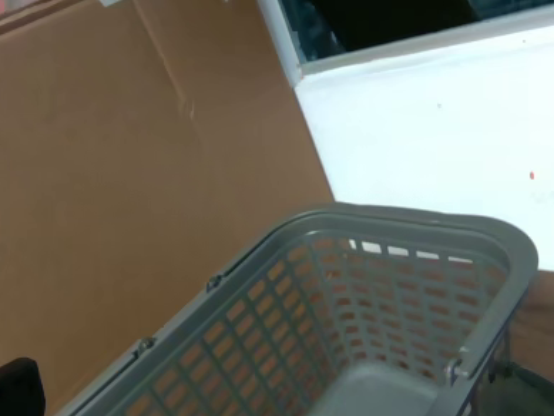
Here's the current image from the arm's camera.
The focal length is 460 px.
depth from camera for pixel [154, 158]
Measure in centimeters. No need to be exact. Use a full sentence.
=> The camera sees pixel [154, 158] at a depth of 61 cm.
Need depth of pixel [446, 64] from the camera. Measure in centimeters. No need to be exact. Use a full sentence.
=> The camera is separated from pixel [446, 64] by 64 cm.
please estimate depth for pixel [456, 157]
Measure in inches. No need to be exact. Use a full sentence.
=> The camera is separated from pixel [456, 157] by 28 in.
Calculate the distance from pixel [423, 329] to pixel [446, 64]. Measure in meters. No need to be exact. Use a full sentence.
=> The vector from pixel [423, 329] to pixel [446, 64] has a length of 0.36 m.
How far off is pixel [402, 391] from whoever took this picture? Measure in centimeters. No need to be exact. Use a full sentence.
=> From where the picture was taken, pixel [402, 391] is about 59 cm away.
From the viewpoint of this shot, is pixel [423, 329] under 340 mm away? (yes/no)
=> No
